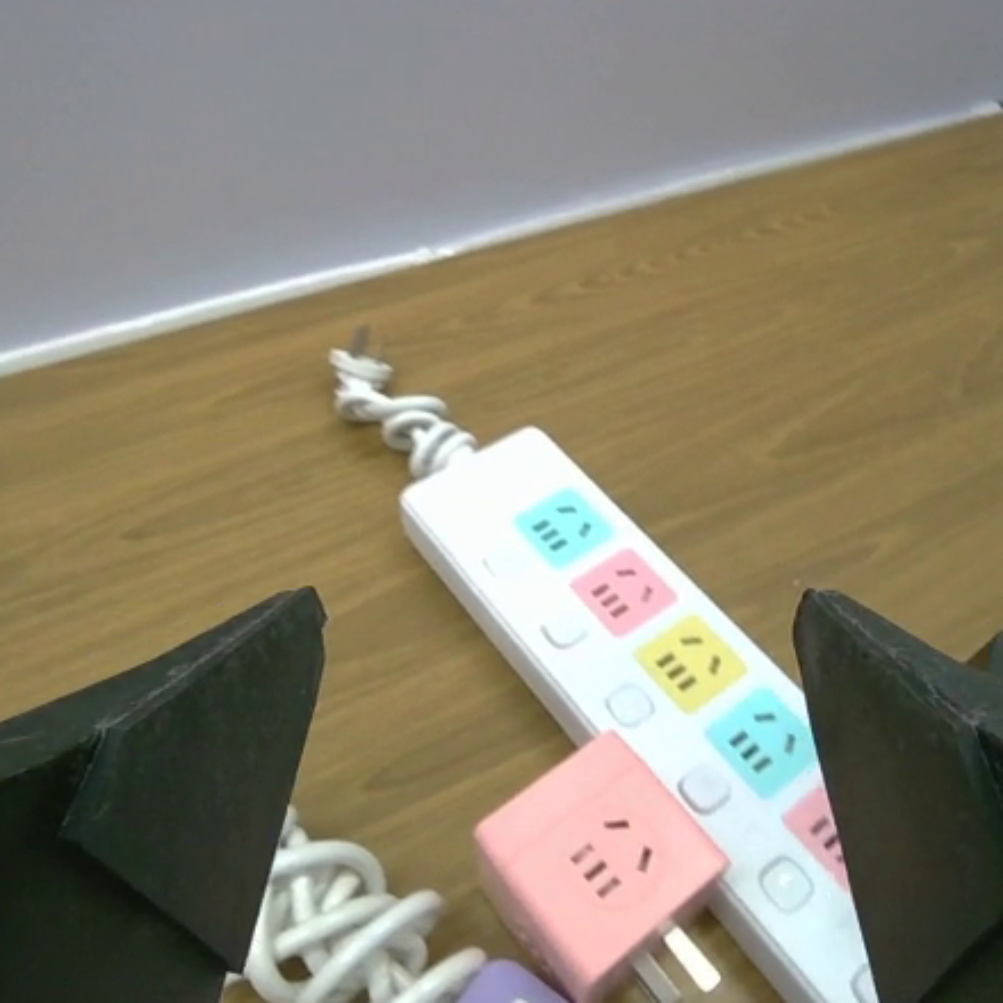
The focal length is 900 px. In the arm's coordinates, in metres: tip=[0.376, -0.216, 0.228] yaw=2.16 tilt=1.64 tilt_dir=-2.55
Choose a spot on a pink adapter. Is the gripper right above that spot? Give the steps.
Pink adapter: pixel (596, 862)
Spot straight below the gripper: (549, 920)
Error right in the image: about 0.013 m
Error up in the image: about 0.016 m
Image right, in the arm's axes = (cos(yaw), sin(yaw)) = (cos(2.16), sin(2.16)) = (-0.556, 0.831)
Image up, in the arm's axes = (-sin(yaw), cos(yaw)) = (-0.831, -0.556)
Move = error right * image right + error up * image up = 0.013 * (-0.556, 0.831) + 0.016 * (-0.831, -0.556) = (-0.021, 0.002) m
Goal = tip + move = (0.376, -0.216) + (-0.021, 0.002) = (0.355, -0.214) m
Length of the move = sqrt((-0.021)^2 + 0.002^2) = 0.021 m
Lined up (within 0.02 m)? 0.021 >= 0.02, so no
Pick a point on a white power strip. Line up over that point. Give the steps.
White power strip: pixel (616, 639)
Spot straight below the gripper: (549, 920)
Error right in the image: about 0.024 m
Error up in the image: about 0.116 m
Image right, in the arm's axes = (cos(yaw), sin(yaw)) = (cos(2.16), sin(2.16)) = (-0.556, 0.831)
Image up, in the arm's axes = (-sin(yaw), cos(yaw)) = (-0.831, -0.556)
Move = error right * image right + error up * image up = 0.024 * (-0.556, 0.831) + 0.116 * (-0.831, -0.556) = (-0.110, -0.045) m
Goal = tip + move = (0.376, -0.216) + (-0.110, -0.045) = (0.266, -0.261) m
Length of the move = sqrt((-0.110)^2 + (-0.045)^2) = 0.119 m
Lined up before the move (within 0.02 m)? 0.119 >= 0.02, so no
